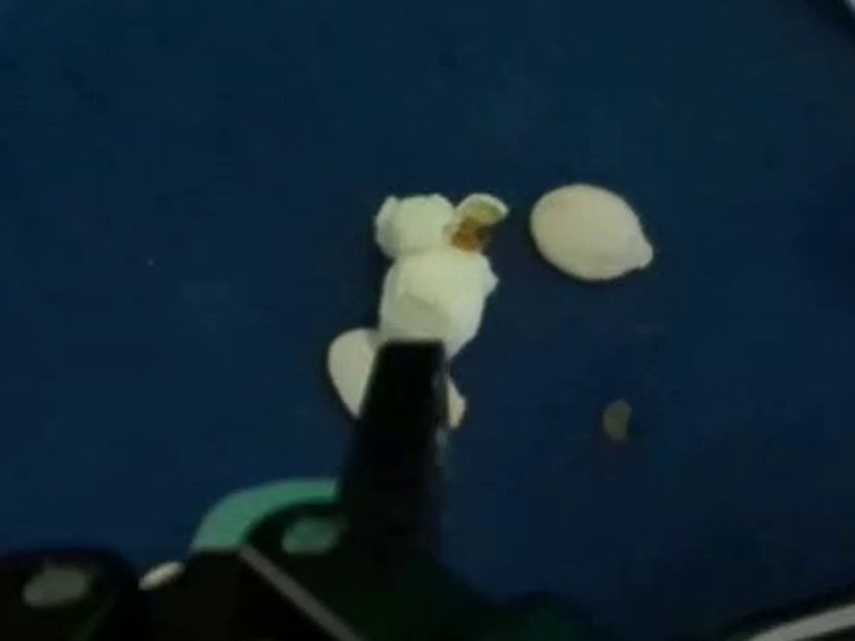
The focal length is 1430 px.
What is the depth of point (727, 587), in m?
0.206
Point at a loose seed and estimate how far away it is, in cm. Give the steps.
Location: (591, 232)
Edge pixels: (540, 254), (636, 212)
Span in pixels = sqrt((636 - 540)^2 + (254 - 212)^2) = 105 px
Real span ≈ 1.5 cm
Depth = focal length * real span / span in pixels = 1430 * 1.5 / 105 = 20.4 cm
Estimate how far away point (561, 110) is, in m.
0.207
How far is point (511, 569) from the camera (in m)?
0.204
